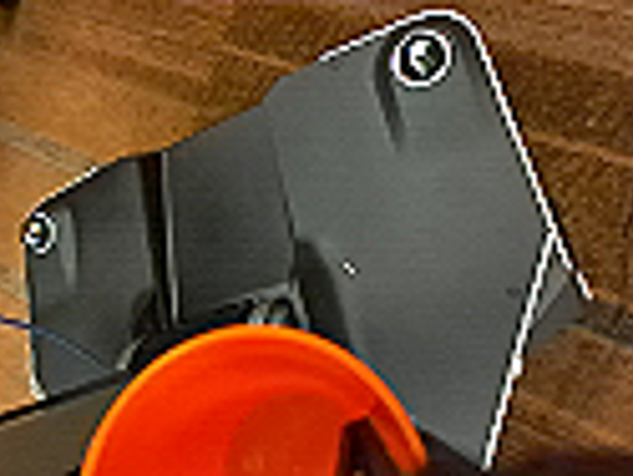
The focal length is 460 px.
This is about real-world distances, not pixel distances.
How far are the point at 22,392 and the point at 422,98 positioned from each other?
3.512 ft

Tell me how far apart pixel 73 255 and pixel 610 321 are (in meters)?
0.709

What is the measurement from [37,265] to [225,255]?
10.87 inches

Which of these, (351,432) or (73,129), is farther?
(73,129)

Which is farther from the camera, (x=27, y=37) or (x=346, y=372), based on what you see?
(x=27, y=37)

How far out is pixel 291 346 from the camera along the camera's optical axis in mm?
121

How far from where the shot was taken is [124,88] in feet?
3.044

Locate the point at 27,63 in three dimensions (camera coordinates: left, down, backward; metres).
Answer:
(0.655, -0.397, -1.032)

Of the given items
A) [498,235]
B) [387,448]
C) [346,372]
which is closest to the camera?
[387,448]

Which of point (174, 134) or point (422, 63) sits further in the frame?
point (174, 134)

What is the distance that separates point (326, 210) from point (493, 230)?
16.1cm

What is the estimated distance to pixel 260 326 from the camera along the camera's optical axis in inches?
4.94

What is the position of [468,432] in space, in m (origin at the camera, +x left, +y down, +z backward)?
(-0.129, 0.167, -0.391)

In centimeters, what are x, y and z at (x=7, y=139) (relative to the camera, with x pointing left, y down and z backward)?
(71.4, -22.9, -105.1)

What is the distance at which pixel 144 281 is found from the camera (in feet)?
1.780

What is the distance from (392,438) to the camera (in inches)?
4.00

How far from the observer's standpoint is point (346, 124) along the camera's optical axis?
46.6 cm

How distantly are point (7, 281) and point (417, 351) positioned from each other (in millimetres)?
1017

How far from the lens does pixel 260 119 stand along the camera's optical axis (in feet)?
1.776

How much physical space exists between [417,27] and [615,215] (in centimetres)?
38.4

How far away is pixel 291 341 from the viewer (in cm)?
11.8

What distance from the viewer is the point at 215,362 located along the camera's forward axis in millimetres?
126

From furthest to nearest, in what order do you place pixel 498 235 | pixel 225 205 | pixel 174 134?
pixel 174 134
pixel 225 205
pixel 498 235
